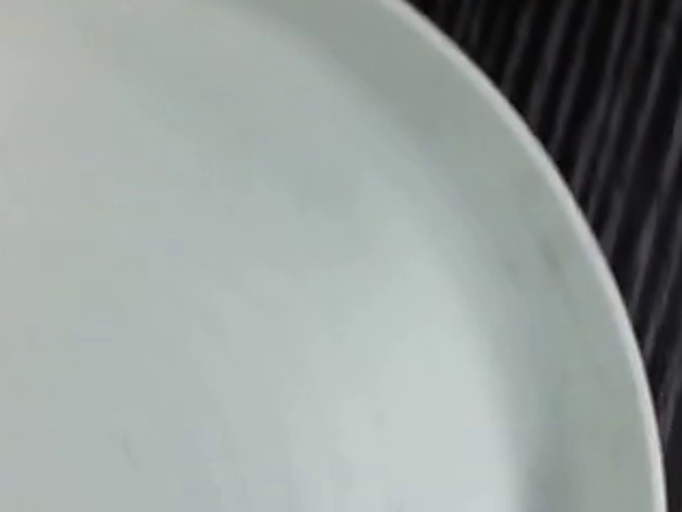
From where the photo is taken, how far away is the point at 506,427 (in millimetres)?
212

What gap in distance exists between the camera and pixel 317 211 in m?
0.213

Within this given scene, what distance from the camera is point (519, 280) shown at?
211 mm

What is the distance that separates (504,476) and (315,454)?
0.031m

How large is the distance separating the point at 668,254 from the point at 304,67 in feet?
0.217

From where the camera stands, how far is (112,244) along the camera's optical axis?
213 mm

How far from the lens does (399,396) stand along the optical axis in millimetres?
213

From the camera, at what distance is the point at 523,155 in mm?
207

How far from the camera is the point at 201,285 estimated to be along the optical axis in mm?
212

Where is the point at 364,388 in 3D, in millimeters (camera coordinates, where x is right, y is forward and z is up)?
(4, 212, -22)

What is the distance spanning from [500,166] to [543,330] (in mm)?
27

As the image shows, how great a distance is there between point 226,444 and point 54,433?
2.8cm

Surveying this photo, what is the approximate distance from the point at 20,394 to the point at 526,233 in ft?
0.283

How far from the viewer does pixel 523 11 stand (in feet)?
0.712

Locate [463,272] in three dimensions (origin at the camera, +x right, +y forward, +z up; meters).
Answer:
(0.020, 0.213, -0.003)

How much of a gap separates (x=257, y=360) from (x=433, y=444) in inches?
1.26

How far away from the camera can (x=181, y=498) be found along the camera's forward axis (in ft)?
0.688

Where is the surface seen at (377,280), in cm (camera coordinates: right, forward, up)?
(0.6, 21.4, -0.4)
